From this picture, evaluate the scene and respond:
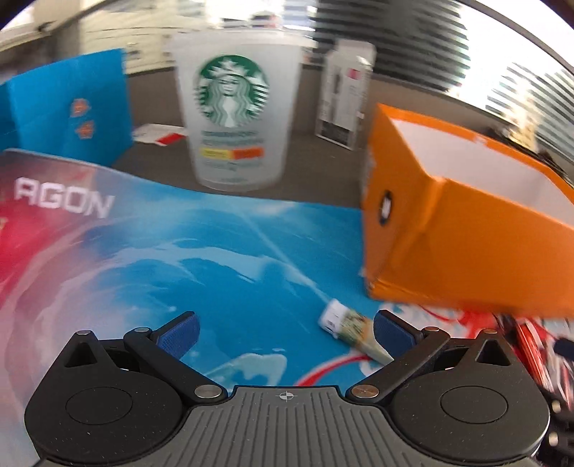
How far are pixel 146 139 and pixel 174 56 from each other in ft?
0.932

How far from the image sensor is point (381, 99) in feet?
1.318

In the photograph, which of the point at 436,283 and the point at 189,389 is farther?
the point at 436,283

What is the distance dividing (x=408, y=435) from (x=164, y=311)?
0.556ft

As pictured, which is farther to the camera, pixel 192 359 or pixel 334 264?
pixel 334 264

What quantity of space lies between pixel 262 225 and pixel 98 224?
17.9 centimetres

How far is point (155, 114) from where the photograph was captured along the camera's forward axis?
19.13 inches

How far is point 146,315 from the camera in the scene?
16.6 cm

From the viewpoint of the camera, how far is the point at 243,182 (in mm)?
288

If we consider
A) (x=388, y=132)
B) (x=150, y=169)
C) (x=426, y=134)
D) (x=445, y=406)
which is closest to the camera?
(x=445, y=406)

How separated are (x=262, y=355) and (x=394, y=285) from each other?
0.098 meters

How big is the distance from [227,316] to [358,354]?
90mm

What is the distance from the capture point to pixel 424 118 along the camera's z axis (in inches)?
10.03

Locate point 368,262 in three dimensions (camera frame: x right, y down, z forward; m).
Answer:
(0.065, 0.011, 0.210)

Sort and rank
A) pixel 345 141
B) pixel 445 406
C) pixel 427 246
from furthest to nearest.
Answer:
pixel 345 141, pixel 427 246, pixel 445 406

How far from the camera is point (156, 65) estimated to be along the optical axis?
1.359ft

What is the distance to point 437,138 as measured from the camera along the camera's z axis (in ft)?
0.870

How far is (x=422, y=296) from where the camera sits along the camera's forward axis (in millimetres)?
170

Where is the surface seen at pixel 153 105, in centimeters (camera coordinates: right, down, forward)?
(-29.6, -31.3, 47.2)

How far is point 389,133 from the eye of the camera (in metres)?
0.202

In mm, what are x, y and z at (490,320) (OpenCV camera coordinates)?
(173, 61, 175)

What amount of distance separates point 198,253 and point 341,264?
0.118 m

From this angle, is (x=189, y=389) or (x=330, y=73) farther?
(x=330, y=73)
